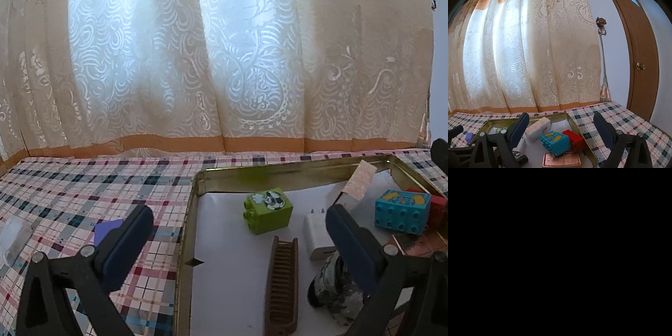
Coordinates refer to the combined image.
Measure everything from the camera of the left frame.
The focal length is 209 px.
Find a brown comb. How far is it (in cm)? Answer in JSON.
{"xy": [281, 285], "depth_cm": 13.3}
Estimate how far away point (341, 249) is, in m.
0.080
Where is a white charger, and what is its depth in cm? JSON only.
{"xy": [316, 232], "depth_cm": 17.5}
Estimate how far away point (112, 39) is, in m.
0.300
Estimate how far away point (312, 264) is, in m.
0.160
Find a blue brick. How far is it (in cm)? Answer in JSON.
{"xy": [401, 210], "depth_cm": 15.8}
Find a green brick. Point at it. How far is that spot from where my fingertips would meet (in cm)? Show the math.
Where the fingertips would meet: pixel (238, 200), depth ≈ 13.1 cm
Green brick: pixel (269, 210), depth ≈ 19.2 cm
Forward = object depth − fingertip depth = 19.2 − 13.1 = 6.1 cm
Right of the fingertips ≈ 2.9 cm
Down from the fingertips ≈ 2.6 cm
Distance = √(forward² + right² + down²) = √(6.1² + 2.9² + 2.6²) = 7.2 cm
